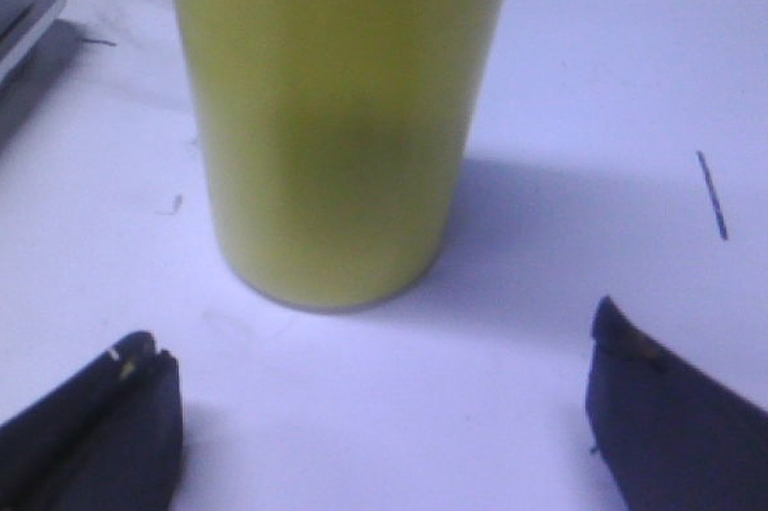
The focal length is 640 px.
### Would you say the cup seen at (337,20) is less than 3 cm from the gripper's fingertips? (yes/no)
No.

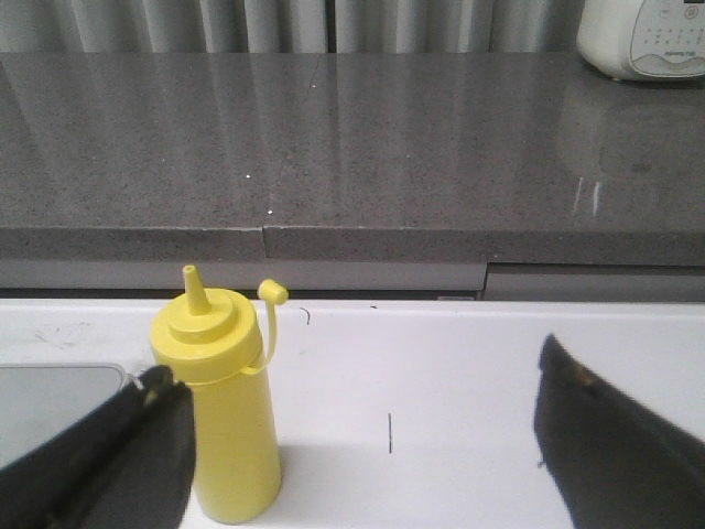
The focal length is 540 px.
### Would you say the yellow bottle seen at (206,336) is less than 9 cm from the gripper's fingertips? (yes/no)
No.

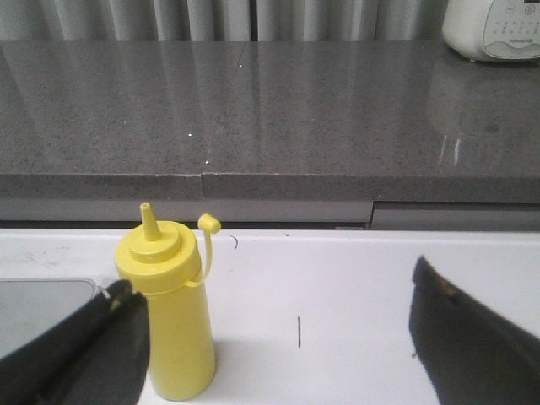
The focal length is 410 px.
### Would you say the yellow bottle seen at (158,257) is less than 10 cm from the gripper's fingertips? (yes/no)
No.

